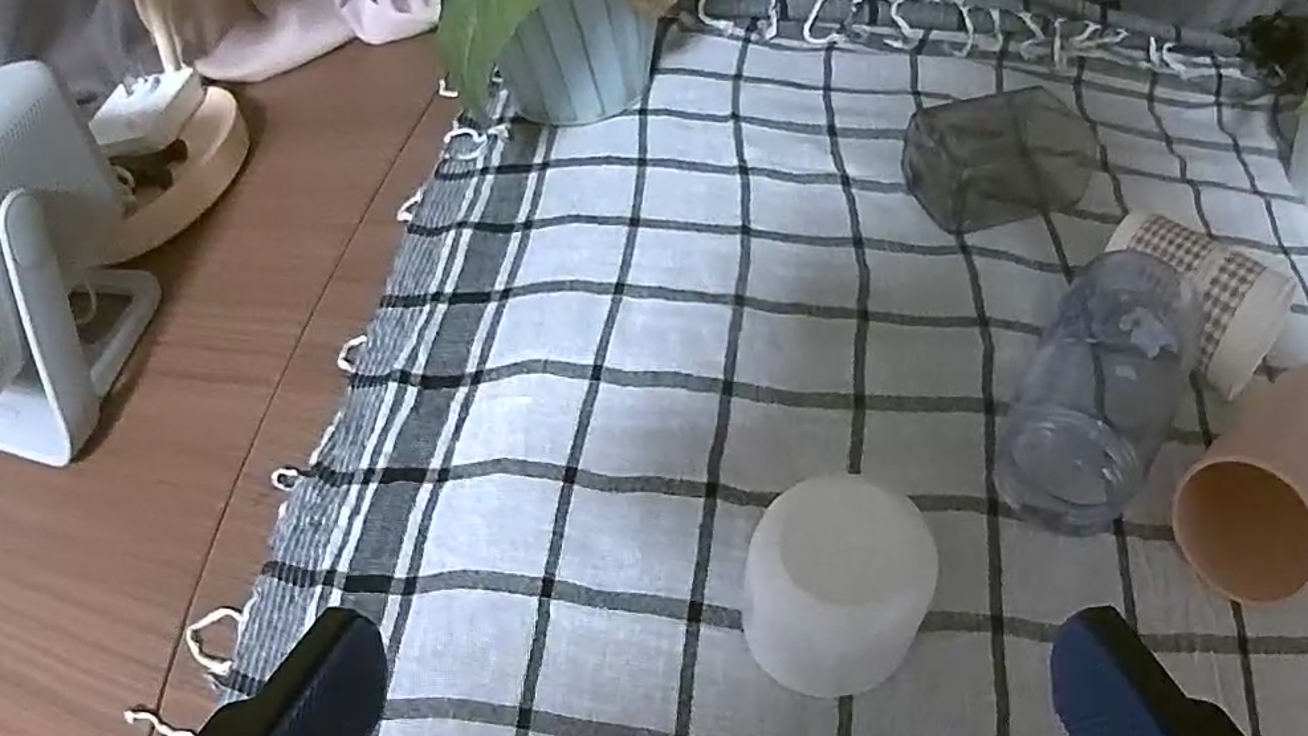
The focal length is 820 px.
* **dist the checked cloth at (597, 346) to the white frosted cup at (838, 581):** 18 centimetres.
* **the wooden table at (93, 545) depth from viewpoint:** 32 centimetres.
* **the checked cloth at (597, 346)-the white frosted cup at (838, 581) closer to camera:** The white frosted cup.
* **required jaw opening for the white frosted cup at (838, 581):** 6 centimetres.
